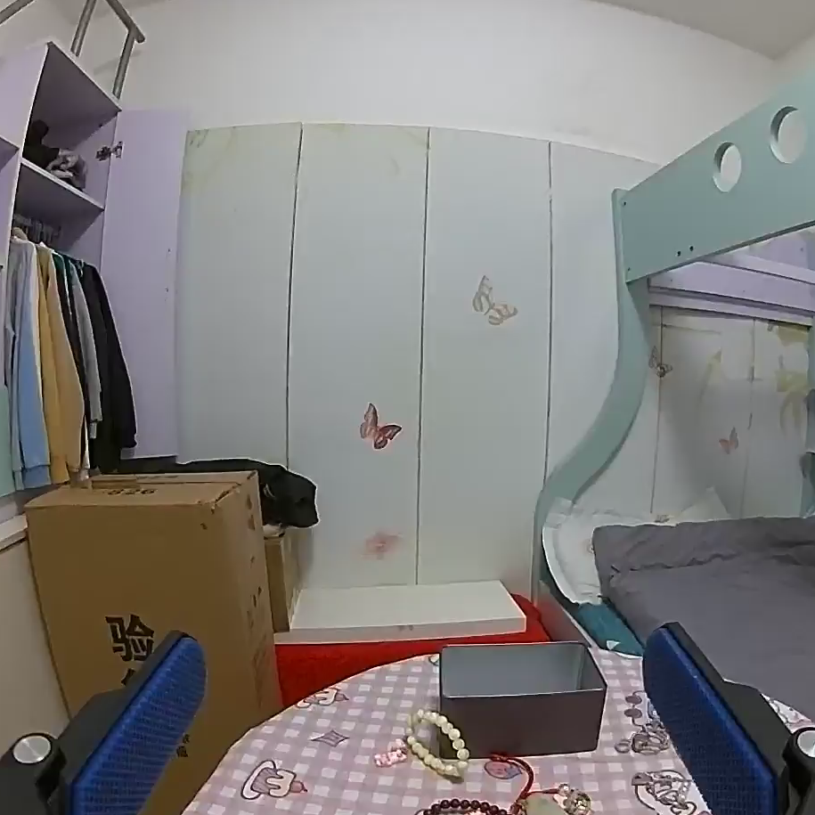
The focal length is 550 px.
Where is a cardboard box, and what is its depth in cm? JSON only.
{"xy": [280, 540], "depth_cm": 134.5}
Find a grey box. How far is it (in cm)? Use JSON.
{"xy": [512, 696], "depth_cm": 42.2}
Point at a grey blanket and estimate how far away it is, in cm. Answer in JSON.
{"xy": [804, 612], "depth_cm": 105.4}
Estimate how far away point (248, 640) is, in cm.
99.3
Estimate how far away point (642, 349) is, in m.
1.645
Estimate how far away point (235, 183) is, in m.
1.462
